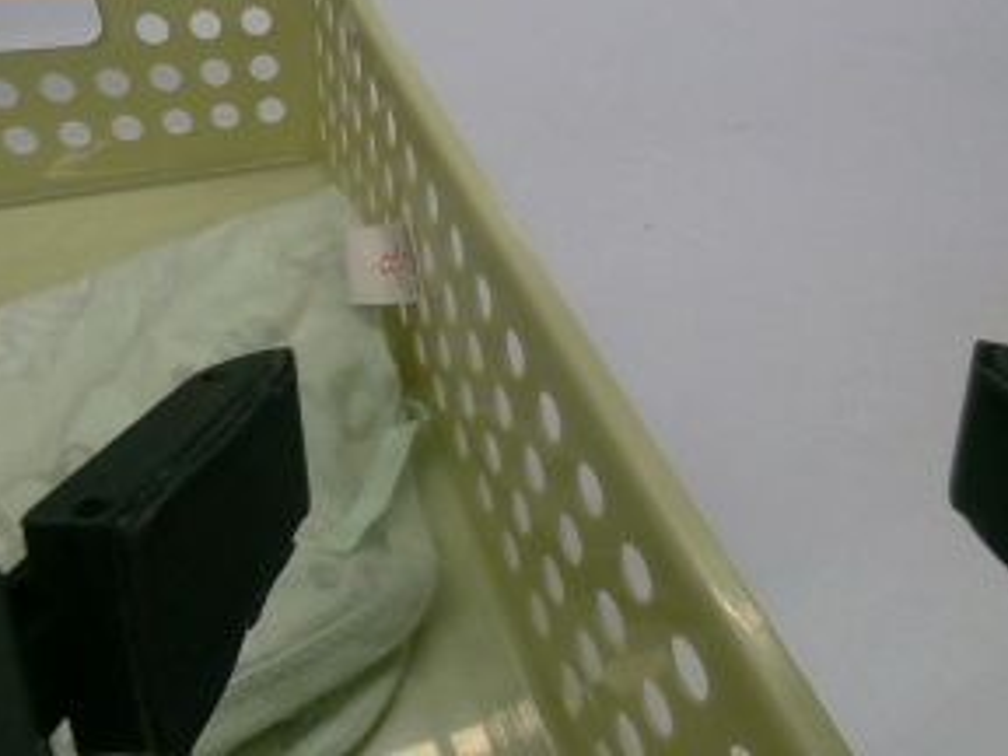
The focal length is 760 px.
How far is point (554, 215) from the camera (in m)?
0.276
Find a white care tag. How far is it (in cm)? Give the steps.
Pixel: (383, 274)
Edge pixels: (383, 225), (383, 302)
Size in pixels = 302 − 225 = 77 px
Actual size ≈ 2.0 cm
Distance = focal length × actual size / size in pixels = 760 × 2.0 / 77 = 19.7 cm
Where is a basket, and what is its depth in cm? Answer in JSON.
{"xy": [239, 99], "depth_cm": 25.2}
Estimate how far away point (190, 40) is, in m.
0.233
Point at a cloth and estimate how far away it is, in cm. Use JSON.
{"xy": [47, 372], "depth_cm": 17.5}
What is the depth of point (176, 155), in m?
0.255
